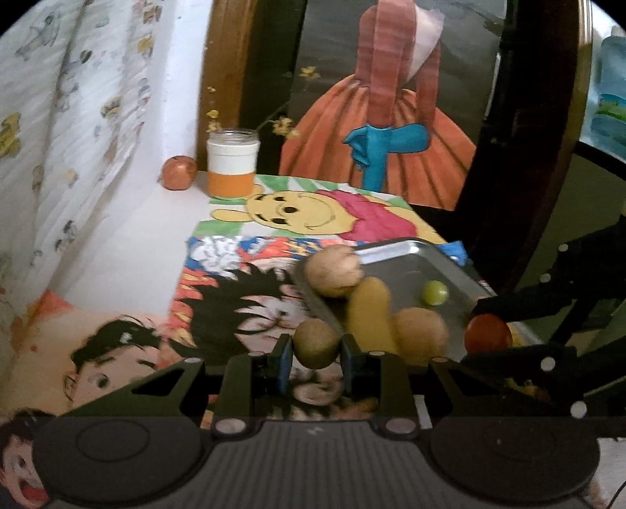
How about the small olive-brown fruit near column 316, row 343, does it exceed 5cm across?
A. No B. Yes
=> A
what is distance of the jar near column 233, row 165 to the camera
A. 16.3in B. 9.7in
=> A
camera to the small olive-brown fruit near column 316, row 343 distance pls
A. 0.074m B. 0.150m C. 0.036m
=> B
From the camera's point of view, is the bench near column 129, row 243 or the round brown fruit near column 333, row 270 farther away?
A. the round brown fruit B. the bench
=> B
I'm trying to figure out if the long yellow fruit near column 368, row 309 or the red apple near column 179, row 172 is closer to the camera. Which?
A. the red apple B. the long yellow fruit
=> B
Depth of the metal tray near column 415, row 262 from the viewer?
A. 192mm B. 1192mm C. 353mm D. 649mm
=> C
